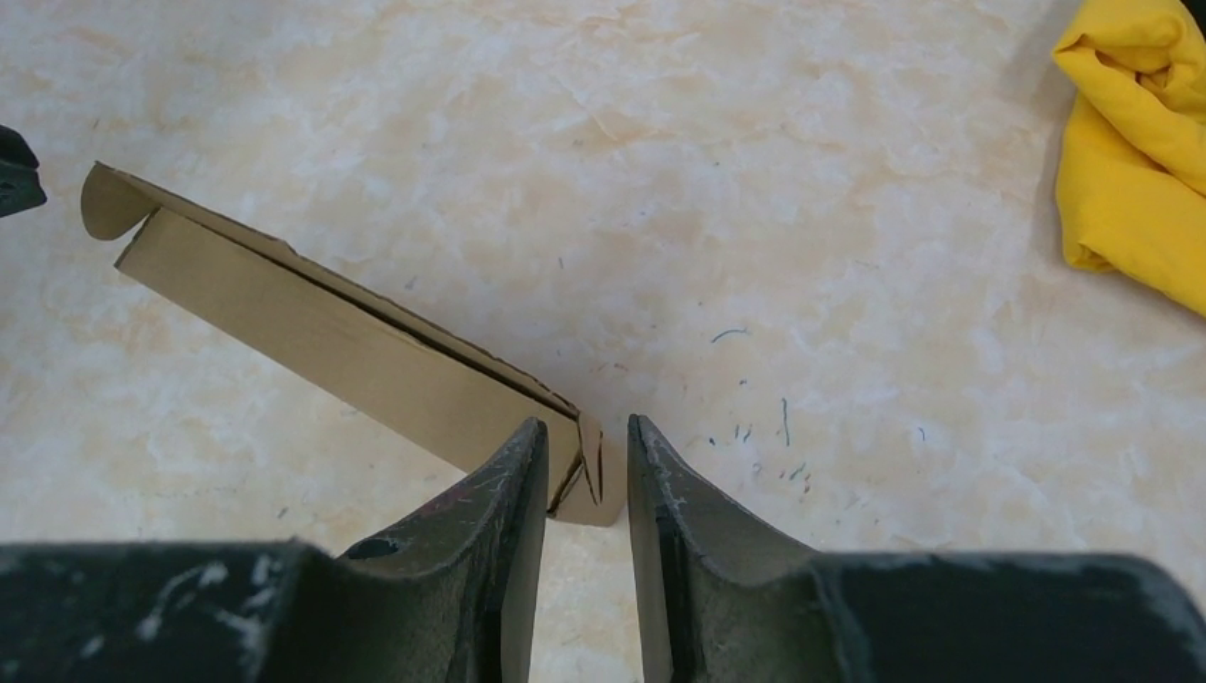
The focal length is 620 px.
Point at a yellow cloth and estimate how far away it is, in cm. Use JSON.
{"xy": [1128, 56], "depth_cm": 30.5}
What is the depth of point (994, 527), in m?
0.29
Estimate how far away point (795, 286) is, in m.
0.34
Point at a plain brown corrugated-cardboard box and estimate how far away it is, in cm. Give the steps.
Position in the image: (396, 366)
Opposite edges: (328, 390), (379, 296)
Size in the image = √((379 - 328)² + (390 - 296)²) = 107 px
Real size ≈ 3.6 cm
Depth = focal length × real size / size in the image = 620 × 3.6 / 107 = 20.9 cm
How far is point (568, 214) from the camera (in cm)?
36.9
